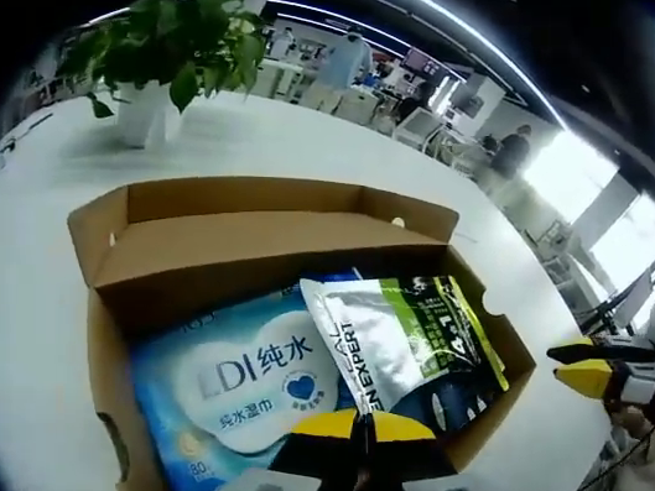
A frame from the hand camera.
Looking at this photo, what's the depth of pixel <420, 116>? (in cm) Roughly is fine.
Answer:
Pixel <420, 116> sits about 219 centimetres away.
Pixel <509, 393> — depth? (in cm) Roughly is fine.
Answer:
The camera is 14 centimetres from pixel <509, 393>.
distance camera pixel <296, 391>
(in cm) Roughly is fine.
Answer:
13 centimetres from the camera.
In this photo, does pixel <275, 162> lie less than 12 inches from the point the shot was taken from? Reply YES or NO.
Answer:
NO
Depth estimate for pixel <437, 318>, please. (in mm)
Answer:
About 160 millimetres.
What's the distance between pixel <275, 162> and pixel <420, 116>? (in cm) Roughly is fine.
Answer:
The distance is about 228 centimetres.
